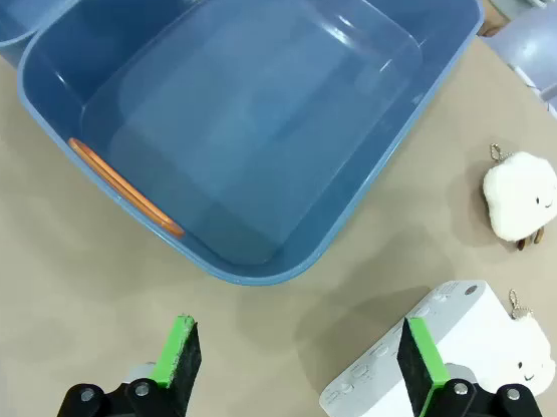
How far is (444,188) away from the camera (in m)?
0.278

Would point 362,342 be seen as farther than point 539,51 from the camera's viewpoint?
No

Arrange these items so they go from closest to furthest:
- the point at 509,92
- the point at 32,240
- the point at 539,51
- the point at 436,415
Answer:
the point at 436,415 < the point at 32,240 < the point at 509,92 < the point at 539,51

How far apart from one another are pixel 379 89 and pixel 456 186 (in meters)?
0.104

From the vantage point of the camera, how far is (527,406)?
2.83 inches

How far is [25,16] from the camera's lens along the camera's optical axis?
25.3 centimetres

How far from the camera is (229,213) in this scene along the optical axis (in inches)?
9.59

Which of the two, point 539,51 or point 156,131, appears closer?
point 156,131

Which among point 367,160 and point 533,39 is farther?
point 533,39

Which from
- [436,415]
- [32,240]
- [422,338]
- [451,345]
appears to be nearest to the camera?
[436,415]

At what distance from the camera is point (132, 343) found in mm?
225

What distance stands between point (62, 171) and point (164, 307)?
12.8 cm

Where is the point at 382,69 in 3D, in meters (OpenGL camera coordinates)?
(0.087, 0.117, -0.280)

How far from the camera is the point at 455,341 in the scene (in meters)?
0.185

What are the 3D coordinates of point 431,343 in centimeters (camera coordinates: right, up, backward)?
(5.1, -4.5, -10.9)

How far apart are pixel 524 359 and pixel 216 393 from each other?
9.46 inches

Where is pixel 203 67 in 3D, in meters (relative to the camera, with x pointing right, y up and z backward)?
(-0.058, 0.109, -0.261)

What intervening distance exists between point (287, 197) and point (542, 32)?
2.169m

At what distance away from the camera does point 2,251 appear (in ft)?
0.727

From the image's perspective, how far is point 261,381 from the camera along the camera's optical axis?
232 mm

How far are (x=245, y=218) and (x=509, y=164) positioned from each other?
21.8 centimetres

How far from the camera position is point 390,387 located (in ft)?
0.584

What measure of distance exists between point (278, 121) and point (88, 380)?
0.235 metres
